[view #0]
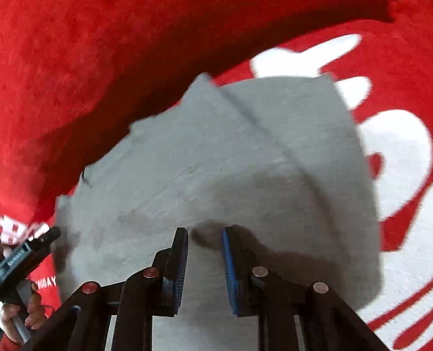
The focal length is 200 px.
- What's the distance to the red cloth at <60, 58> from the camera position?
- 108 millimetres
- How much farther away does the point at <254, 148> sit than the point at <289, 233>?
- 23 millimetres
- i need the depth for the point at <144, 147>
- 192 millimetres
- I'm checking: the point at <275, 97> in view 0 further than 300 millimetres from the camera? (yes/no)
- no
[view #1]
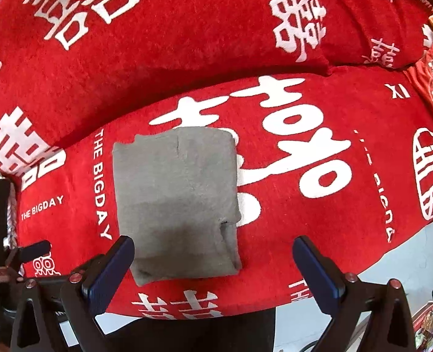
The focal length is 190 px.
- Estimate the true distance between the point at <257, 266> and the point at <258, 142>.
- 235 millimetres
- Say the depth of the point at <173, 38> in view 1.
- 275 millimetres
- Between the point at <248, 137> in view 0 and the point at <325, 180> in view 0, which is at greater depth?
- the point at <248, 137> in view 0
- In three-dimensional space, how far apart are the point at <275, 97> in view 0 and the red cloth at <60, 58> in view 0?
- 178 millimetres
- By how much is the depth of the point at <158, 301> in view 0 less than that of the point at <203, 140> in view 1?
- 259 millimetres
